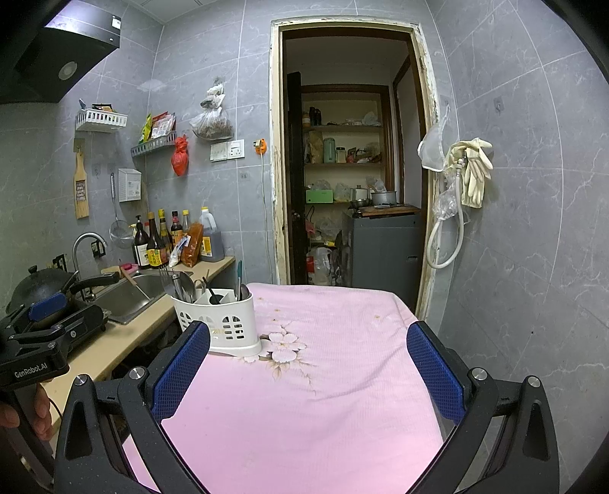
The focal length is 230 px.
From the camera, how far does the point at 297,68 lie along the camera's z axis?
1754mm

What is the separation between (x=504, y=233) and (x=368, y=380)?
648 millimetres

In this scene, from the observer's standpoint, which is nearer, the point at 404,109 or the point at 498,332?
the point at 498,332

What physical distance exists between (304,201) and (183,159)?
1.135 metres

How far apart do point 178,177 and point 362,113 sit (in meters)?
1.854

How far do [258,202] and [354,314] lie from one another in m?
0.661

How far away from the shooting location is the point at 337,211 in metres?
2.212

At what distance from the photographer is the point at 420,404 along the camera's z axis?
0.293 metres

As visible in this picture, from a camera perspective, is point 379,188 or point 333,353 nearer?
point 333,353

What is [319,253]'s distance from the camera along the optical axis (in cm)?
202.2

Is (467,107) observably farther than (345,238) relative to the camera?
No

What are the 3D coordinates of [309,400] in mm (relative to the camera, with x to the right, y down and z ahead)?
(6, 237, 332)

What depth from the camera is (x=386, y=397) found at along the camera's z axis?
322 millimetres

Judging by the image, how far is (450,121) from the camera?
0.759 meters

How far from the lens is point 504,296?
55.1cm

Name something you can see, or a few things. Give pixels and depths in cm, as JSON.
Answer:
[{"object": "pink-clothed table", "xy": [324, 380], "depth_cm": 37.6}, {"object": "white slotted utensil caddy", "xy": [218, 320], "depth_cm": 41.3}]

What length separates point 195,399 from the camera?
0.317 meters

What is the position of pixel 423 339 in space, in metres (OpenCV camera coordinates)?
(0.052, 0.037, 0.090)
